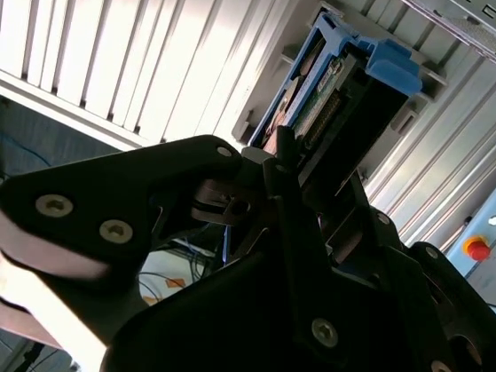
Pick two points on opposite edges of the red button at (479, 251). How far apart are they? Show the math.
Actual span ≈ 3.2 cm
Opposite edges: (471, 243), (486, 258)
Span in the image = sqrt((486 - 471)^2 + (258 - 243)^2) = 21 px
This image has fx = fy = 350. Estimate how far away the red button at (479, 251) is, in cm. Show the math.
Depth = focal length * actual span / span in the image = 350 * 3.2 / 21 = 53.3 cm
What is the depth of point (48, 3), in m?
0.424
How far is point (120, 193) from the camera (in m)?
0.079
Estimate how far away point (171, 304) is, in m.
0.065
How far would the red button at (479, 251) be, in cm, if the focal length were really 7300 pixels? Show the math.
Depth = focal length * actual span / span in the image = 7300 * 3.2 / 21 = 1112.4 cm
